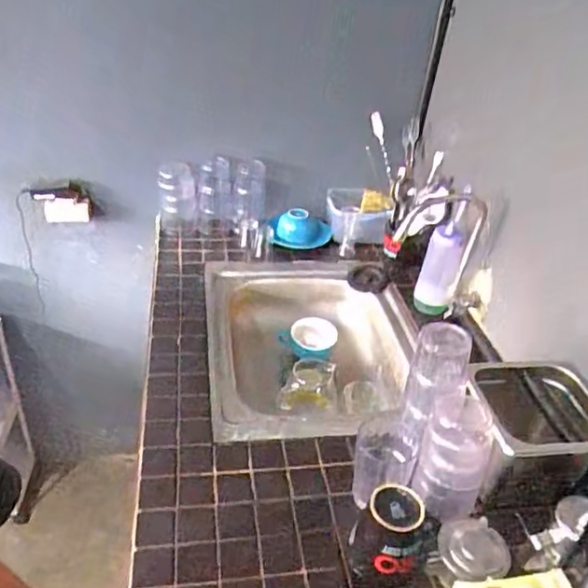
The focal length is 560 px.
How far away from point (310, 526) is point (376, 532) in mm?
85

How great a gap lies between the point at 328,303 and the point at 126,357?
0.702m

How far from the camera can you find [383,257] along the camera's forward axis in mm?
1323

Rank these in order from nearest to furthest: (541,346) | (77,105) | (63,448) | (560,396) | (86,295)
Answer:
1. (560,396)
2. (541,346)
3. (77,105)
4. (86,295)
5. (63,448)

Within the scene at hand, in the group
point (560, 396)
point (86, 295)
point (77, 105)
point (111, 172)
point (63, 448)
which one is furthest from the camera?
point (63, 448)

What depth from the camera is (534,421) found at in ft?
2.699

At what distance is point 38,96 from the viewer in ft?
3.953

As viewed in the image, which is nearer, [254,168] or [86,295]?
[254,168]

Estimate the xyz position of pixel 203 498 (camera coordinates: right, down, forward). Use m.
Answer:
(-0.120, 0.273, 0.750)

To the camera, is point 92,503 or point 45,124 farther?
point 92,503

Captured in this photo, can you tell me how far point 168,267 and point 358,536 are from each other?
713 mm

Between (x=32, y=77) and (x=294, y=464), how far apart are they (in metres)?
0.967

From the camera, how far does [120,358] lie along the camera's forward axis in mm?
1646

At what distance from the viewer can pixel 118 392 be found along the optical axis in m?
1.697

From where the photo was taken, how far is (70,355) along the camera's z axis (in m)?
1.615

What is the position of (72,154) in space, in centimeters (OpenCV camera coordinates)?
(-51.4, -32.3, 130.3)

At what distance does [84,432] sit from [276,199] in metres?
0.956

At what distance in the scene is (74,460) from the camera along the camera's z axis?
1.761 meters

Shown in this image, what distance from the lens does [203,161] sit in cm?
128.2

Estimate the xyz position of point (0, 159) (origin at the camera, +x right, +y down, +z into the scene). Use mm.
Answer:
(-675, -310, 1293)

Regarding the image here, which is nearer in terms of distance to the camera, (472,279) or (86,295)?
(472,279)

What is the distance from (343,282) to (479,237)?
0.336m

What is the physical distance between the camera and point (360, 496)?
0.755 m
